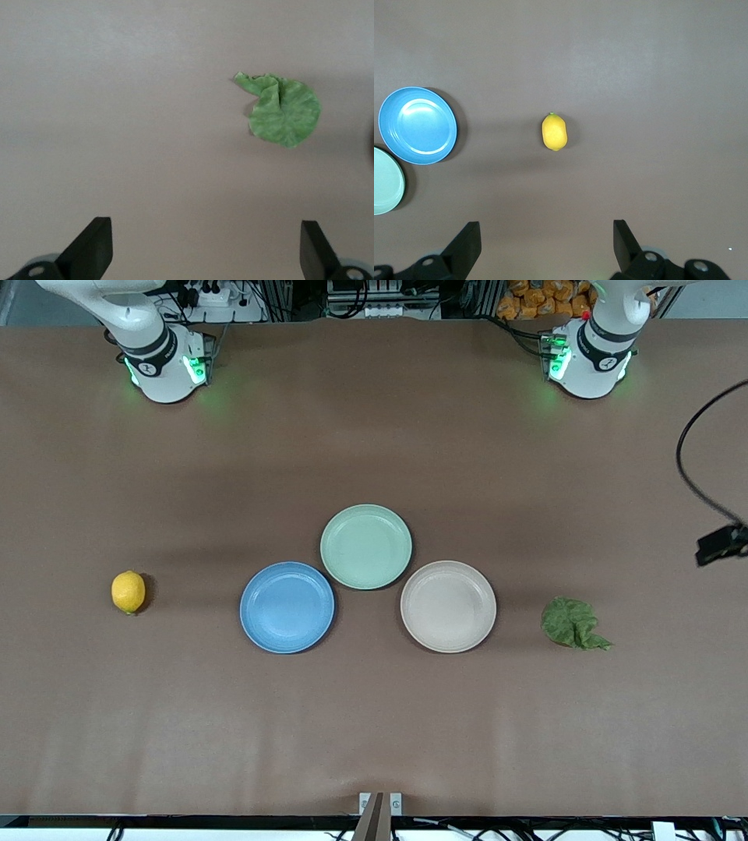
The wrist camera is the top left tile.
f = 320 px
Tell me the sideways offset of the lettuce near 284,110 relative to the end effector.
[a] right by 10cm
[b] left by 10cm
a
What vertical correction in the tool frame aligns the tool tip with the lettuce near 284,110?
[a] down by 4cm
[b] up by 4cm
b
